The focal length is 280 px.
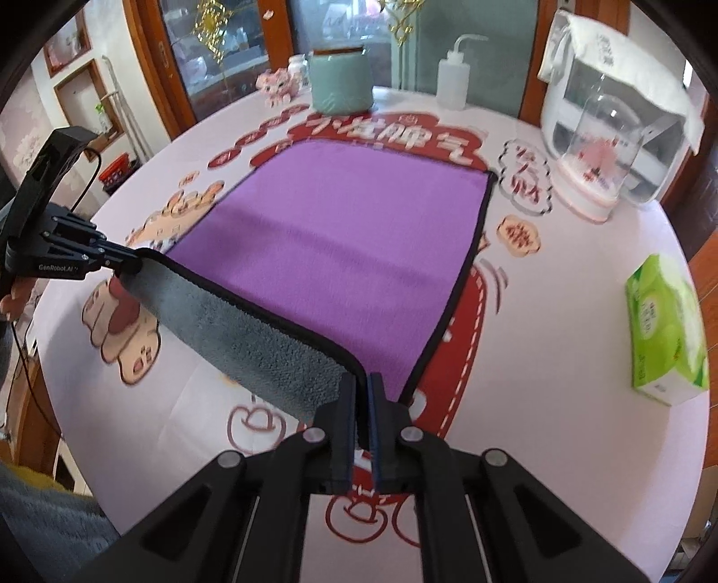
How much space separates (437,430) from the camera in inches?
6.49

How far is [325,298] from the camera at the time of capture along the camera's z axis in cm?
21.4

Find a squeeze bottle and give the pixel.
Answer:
(453, 76)

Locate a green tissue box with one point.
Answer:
(668,328)

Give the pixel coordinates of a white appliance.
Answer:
(628,112)

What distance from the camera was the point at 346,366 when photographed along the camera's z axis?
0.409 feet

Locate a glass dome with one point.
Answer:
(597, 147)

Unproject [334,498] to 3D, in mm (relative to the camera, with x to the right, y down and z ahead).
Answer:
(-16, 122, 146)

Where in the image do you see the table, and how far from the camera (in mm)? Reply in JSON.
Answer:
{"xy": [583, 359], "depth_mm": 177}

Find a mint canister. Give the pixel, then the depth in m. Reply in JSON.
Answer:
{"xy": [341, 81], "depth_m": 0.338}

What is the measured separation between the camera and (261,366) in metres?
0.140

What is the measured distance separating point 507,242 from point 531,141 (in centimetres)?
32.1

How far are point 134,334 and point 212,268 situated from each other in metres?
0.114

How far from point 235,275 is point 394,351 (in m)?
0.155

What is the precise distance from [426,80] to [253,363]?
70.8cm

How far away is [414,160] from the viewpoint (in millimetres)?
307

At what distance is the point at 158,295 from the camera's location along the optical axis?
0.616 feet

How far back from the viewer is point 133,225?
0.306m

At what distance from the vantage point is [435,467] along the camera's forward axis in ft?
0.198

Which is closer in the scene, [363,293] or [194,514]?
[194,514]

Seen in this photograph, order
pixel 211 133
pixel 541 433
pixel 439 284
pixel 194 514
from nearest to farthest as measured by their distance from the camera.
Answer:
pixel 194 514, pixel 541 433, pixel 439 284, pixel 211 133

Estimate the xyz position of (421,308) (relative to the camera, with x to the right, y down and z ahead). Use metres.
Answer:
(0.047, 0.000, 0.207)

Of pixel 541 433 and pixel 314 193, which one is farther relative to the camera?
pixel 314 193
